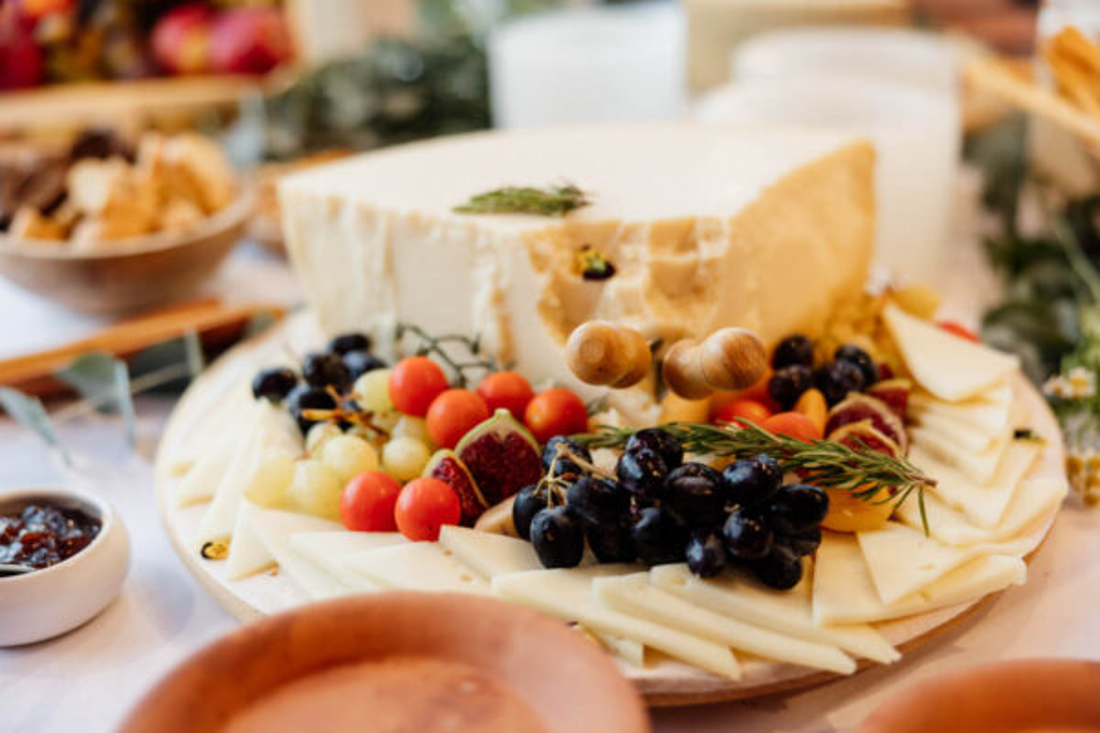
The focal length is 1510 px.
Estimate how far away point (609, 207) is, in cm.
85.2
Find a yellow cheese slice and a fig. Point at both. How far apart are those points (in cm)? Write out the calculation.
Yellow cheese slice: at (714, 623), depth ≈ 67.2 cm
Fig: at (501, 457), depth ≈ 76.5 cm
Offset in the image plane ≈ 11.9 cm
Depth offset = 76.5 - 67.2 = 9.3 cm
Total distance = √(offset in the image plane² + depth offset²) = √(11.9² + 9.3²) = 15.1 cm
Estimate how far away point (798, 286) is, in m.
0.887
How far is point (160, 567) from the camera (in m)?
0.796
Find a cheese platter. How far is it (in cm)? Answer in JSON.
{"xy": [618, 442], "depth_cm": 74.6}
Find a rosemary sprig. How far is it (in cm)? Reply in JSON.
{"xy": [794, 455], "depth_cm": 71.4}
